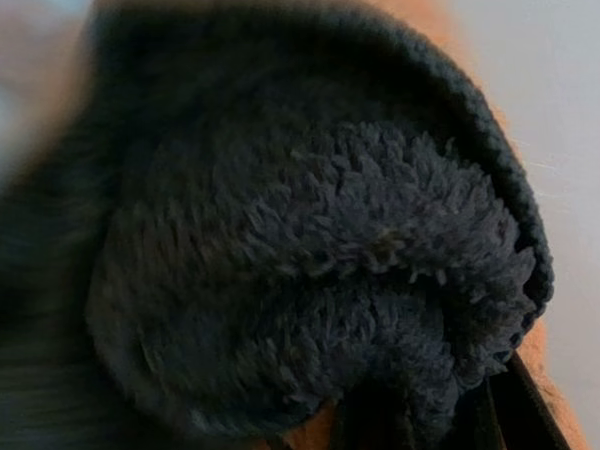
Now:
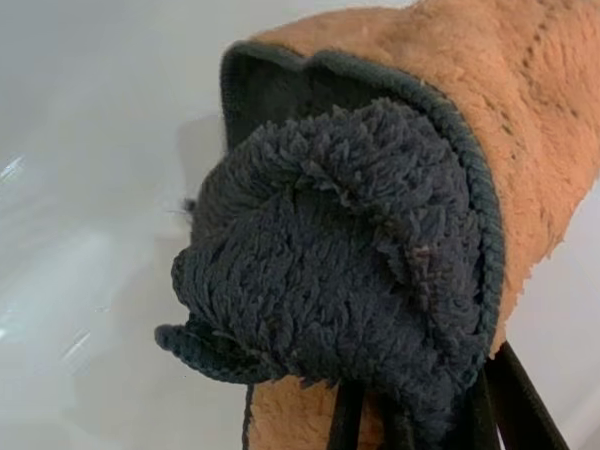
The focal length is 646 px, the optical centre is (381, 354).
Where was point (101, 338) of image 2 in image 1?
out of view
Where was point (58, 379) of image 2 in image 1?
out of view
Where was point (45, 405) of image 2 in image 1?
out of view
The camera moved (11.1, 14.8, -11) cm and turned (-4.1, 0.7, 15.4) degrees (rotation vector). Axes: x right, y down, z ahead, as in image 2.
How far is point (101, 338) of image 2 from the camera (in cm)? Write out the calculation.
Same point in image 1: out of view, so can't triangulate
Depth ≈ 25.3 cm
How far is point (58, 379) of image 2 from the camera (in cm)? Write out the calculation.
Same point in image 1: out of view, so can't triangulate
Depth ≈ 25.2 cm
